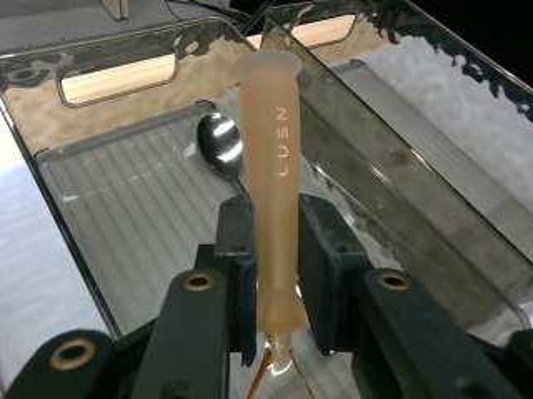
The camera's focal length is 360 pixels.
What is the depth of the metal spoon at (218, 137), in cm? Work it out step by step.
True size: about 4.8 cm
Opposite edges: (218, 111), (220, 175)
Apparent size = sqrt((220 - 218)^2 + (175 - 111)^2) = 64 px
Depth = focal length * true size / apparent size = 360 * 4.8 / 64 = 27.0 cm
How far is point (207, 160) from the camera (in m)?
0.263
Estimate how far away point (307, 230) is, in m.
0.085
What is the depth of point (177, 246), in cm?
23.2
